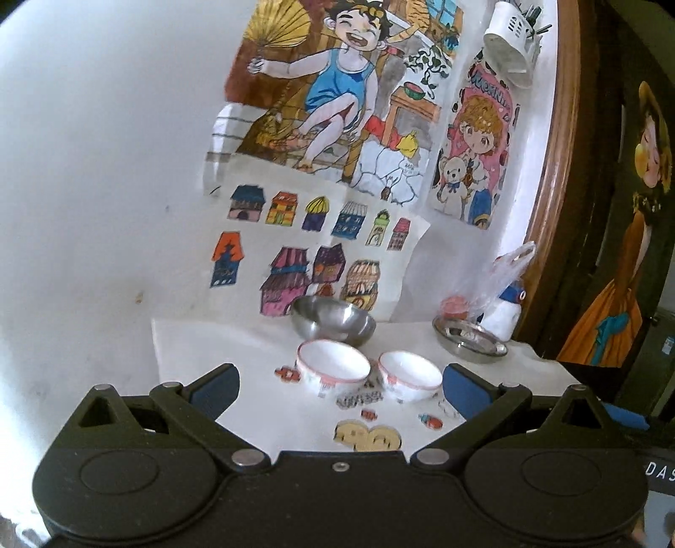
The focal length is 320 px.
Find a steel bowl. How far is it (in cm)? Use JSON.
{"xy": [327, 312], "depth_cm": 49.7}
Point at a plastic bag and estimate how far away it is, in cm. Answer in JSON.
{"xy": [481, 290], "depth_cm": 63.8}
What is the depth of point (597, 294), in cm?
84.8
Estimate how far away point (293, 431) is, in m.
0.286
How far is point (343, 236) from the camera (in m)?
0.512
